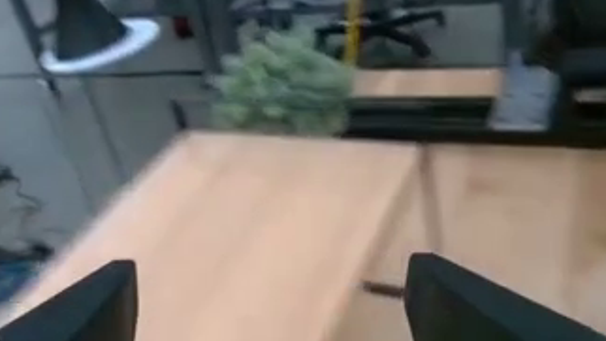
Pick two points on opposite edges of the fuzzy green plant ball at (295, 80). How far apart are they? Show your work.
True size ≈ 14.5 cm
Edges: (219, 74), (353, 85)
Size in pixels = √((353 − 219)² + (85 − 74)²) = 134 px
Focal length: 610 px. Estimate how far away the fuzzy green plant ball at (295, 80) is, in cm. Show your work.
Depth = focal length × true size ÷ size in pixels = 610 × 14.5 ÷ 134 = 66.0 cm
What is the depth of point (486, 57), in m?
2.301
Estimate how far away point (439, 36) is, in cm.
261.4
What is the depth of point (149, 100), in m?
3.127
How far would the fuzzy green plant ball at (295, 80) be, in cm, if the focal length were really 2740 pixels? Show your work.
Depth = focal length × true size ÷ size in pixels = 2740 × 14.5 ÷ 134 = 296.5 cm
